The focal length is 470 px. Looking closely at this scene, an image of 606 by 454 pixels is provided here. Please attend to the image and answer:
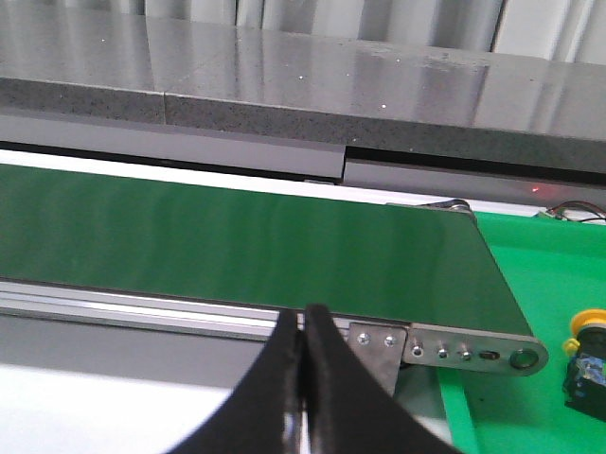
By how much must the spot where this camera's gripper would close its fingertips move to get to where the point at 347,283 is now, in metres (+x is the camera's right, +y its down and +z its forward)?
(0.028, 0.012, 0.185)

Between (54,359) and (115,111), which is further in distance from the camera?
(115,111)

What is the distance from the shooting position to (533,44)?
41.75 inches

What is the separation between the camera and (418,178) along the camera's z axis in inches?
23.20

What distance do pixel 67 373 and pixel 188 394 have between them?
0.268ft

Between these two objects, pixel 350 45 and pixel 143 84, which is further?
pixel 350 45

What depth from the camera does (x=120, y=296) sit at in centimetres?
27.7

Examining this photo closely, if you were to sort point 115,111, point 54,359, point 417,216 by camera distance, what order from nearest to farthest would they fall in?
point 54,359 < point 417,216 < point 115,111

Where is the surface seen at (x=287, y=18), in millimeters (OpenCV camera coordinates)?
(-29, -458, 1086)

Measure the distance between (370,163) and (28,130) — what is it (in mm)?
433

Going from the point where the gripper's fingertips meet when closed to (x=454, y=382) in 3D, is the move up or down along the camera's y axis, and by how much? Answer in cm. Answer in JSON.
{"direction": "down", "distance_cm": 6.9}

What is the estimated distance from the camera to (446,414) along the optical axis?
26.8 centimetres

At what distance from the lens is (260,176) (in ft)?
1.981

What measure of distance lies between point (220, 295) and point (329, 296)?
0.067m

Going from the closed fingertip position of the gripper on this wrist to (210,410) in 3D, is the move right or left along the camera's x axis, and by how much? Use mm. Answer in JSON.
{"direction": "left", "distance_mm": 59}

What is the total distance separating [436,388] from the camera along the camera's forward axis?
0.304 meters

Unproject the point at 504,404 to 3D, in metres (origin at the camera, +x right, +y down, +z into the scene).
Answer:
(0.135, 0.125, 0.312)

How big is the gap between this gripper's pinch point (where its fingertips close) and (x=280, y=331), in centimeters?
2.1

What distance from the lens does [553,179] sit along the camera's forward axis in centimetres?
58.2

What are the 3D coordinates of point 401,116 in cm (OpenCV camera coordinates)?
(11.9, -11.7, 55.0)

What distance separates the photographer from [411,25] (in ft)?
3.541

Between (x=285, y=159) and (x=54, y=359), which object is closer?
(x=54, y=359)

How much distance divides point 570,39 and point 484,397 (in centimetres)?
101.1

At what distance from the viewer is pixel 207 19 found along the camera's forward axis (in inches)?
42.78

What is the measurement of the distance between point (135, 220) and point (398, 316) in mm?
201

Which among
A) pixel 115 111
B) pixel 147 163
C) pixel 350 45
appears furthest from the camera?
pixel 350 45

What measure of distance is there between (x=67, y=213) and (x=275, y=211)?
155mm
